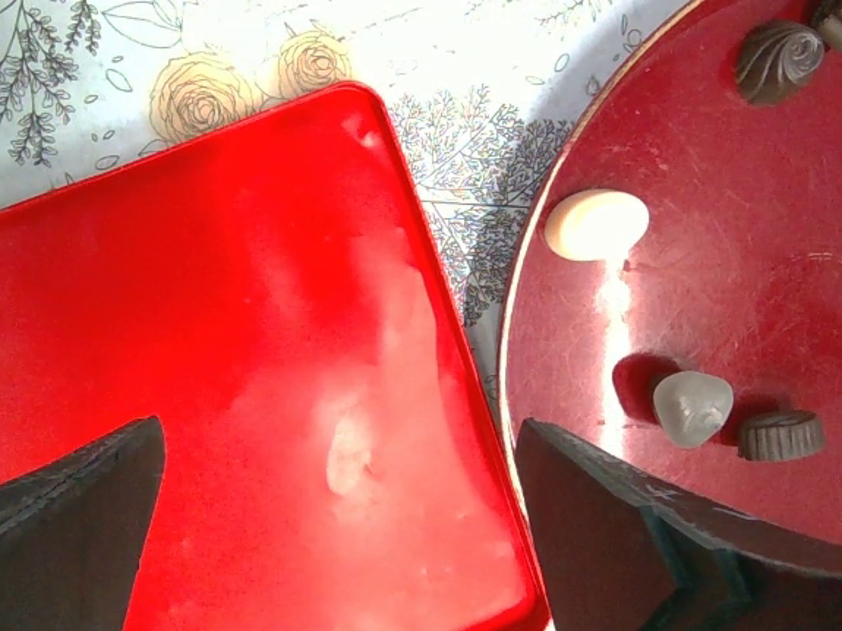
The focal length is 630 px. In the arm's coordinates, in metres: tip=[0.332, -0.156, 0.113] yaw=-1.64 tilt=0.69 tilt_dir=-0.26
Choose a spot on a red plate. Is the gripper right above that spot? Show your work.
Red plate: pixel (207, 292)
Spot straight below the gripper: (304, 357)
Gap right in the picture: about -0.037 m
Gap up in the picture: about 0.027 m
Picture right, in the arm's axes = (cos(yaw), sin(yaw)) = (cos(-1.64), sin(-1.64)) = (-0.069, -0.998)
Picture up, in the arm's axes = (-sin(yaw), cos(yaw)) = (0.998, -0.069)
Move = gap right * picture right + gap up * picture up = -0.037 * (-0.069, -0.998) + 0.027 * (0.998, -0.069) = (0.029, 0.035) m
Target = tip + move = (0.332, -0.156) + (0.029, 0.035) = (0.361, -0.121) m
Distance to move = sqrt(0.029^2 + 0.035^2) = 0.045 m
Lined up (within 0.02 m)? 0.045 >= 0.02, so no
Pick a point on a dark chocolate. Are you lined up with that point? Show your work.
Dark chocolate: pixel (784, 50)
Spot straight below the gripper: (304, 357)
Gap right in the picture: about 0.174 m
Gap up in the picture: about 0.113 m
Picture right, in the arm's axes = (cos(yaw), sin(yaw)) = (cos(-1.64), sin(-1.64)) = (-0.069, -0.998)
Picture up, in the arm's axes = (-sin(yaw), cos(yaw)) = (0.998, -0.069)
Move = gap right * picture right + gap up * picture up = 0.174 * (-0.069, -0.998) + 0.113 * (0.998, -0.069) = (0.101, -0.181) m
Target = tip + move = (0.332, -0.156) + (0.101, -0.181) = (0.433, -0.337) m
Distance to move = sqrt(0.101^2 + (-0.181)^2) = 0.207 m
Lined up (within 0.02 m)? 0.207 >= 0.02, so no
